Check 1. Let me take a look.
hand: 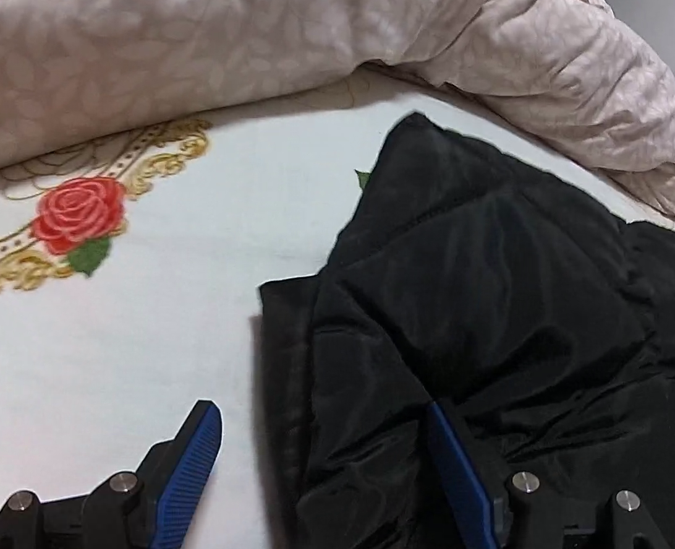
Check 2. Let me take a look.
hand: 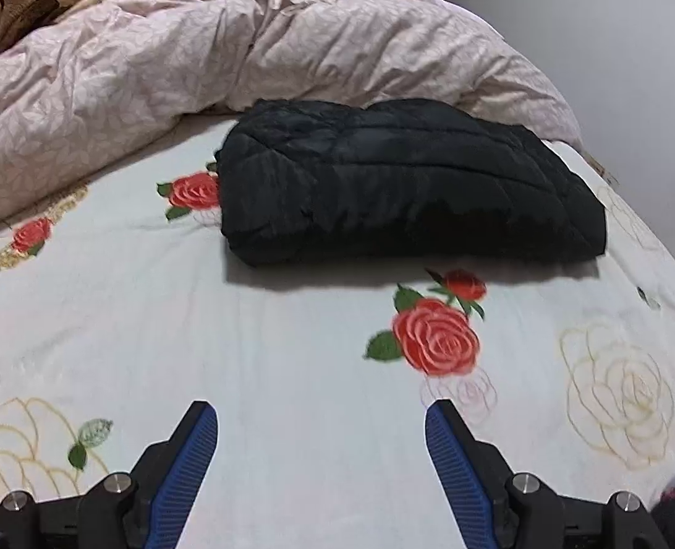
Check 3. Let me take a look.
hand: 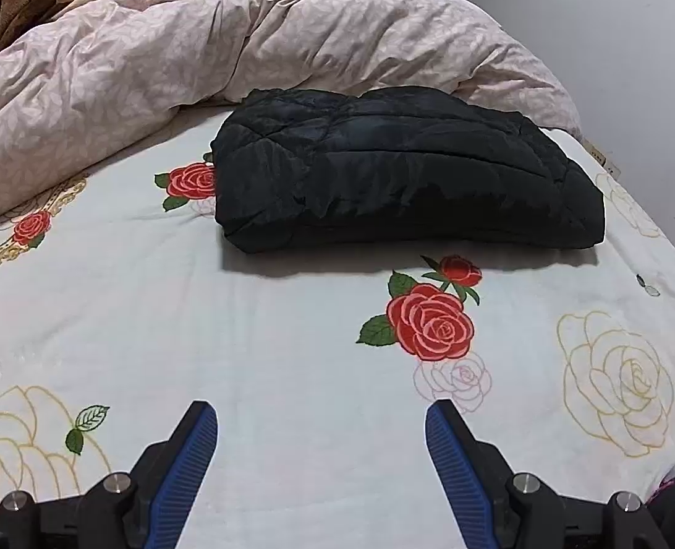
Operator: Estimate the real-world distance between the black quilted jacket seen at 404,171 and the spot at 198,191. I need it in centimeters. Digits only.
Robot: 25.6
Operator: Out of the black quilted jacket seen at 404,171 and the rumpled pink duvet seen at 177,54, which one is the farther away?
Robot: rumpled pink duvet
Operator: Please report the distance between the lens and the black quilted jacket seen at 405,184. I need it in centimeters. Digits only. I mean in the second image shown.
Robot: 35.9
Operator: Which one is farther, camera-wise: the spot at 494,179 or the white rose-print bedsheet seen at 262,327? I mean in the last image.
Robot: spot at 494,179
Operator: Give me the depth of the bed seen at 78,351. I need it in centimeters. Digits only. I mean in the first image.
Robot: 13.8
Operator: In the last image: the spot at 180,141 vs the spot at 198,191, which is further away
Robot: spot at 180,141
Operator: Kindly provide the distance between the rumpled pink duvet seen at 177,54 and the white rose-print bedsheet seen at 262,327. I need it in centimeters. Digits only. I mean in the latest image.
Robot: 44.5
